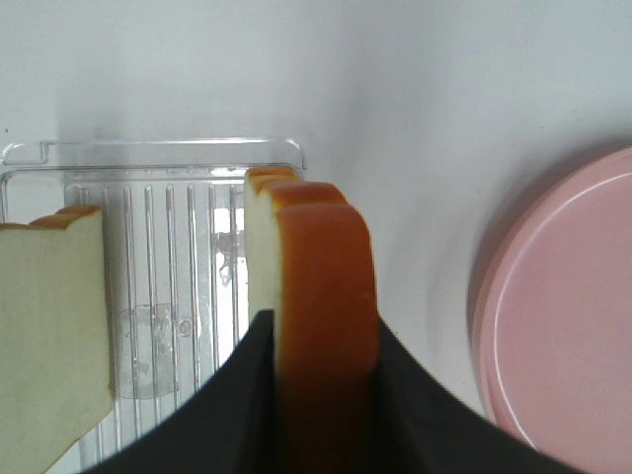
The nearer to the camera, of the spot at (513, 24) and the spot at (362, 431), is the spot at (362, 431).
The spot at (112, 194) lies at roughly 260 mm from the camera.
The distance between the camera and the spot at (217, 99) comes out to 259 mm.
The distance separating the spot at (513, 24) and the spot at (394, 284) is roughly 153 mm.
